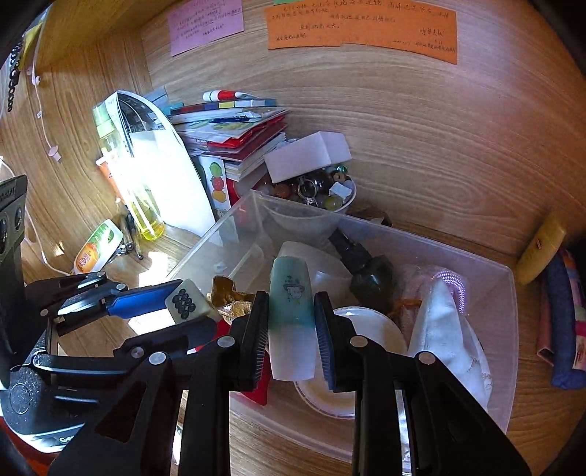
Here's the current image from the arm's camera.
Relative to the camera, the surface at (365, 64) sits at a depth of 166 mm.
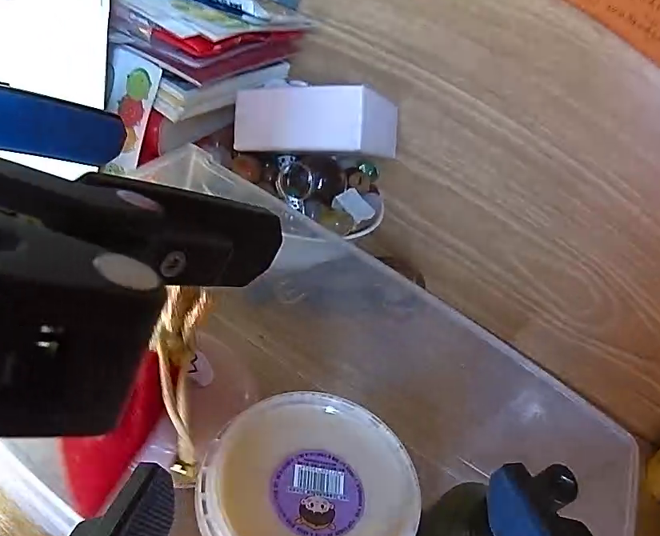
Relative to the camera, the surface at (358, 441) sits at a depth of 147 mm.
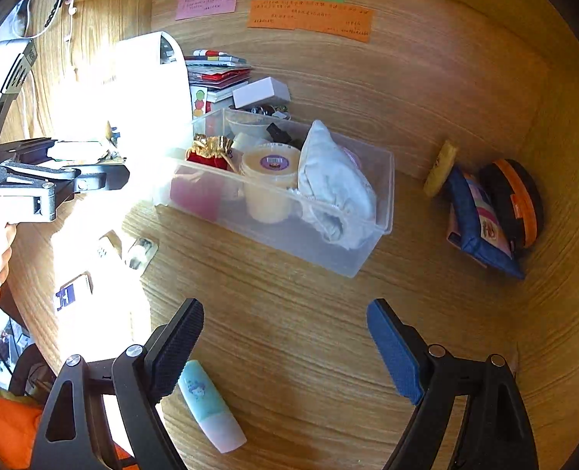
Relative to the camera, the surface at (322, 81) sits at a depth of 336 mm.
